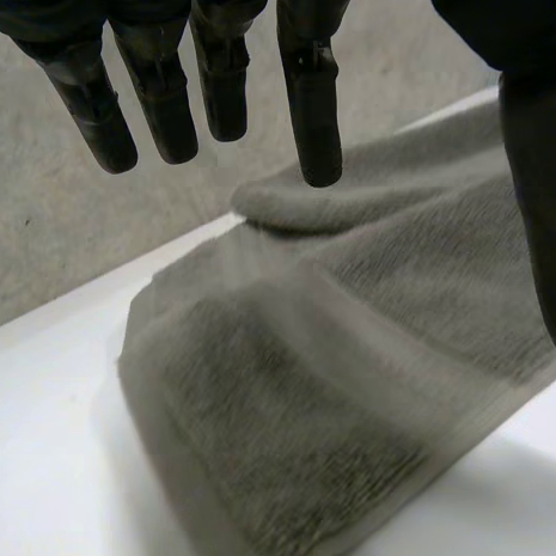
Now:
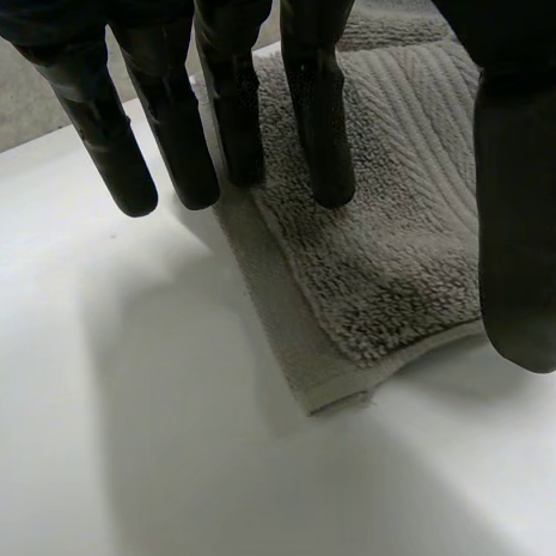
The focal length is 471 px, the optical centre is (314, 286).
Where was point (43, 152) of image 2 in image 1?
[38, 322]
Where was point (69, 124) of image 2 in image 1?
[63, 295]
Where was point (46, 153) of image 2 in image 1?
[39, 323]
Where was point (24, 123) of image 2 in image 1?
[23, 298]
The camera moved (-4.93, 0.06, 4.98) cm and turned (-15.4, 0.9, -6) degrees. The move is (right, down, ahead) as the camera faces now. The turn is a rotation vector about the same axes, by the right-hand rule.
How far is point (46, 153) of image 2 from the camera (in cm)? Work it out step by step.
Match in image 1: (39, 323)
Lens distortion: small
Corrected for the turn = (39, 323) rotated by (15.4, -0.9, 6) degrees = (27, 164)
Disparity in x = 27 - 46 = -19 px
Pixels from centre = 27 - 314 = -287 px
Depth = (focal length * move right - pixels from centre * move ahead) / disparity = (471 * (-4.93) - (-287) * 4.98) / (-19) = (-2322.03 - (-1429.26)) / (-19) = -892.77 / (-19) = 47.0 cm
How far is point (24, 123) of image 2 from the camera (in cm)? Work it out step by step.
Match in image 1: (23, 298)
Lens distortion: small
Corrected for the turn = (23, 298) rotated by (15.4, -0.9, 6) degrees = (8, 136)
Disparity in x = 8 - 24 = -16 px
Pixels from centre = 8 - 314 = -306 px
Depth = (focal length * move right - pixels from centre * move ahead) / disparity = (471 * (-4.93) - (-306) * 4.98) / (-16) = (-2322.03 - (-1523.88)) / (-16) = -798.15 / (-16) = 49.9 cm
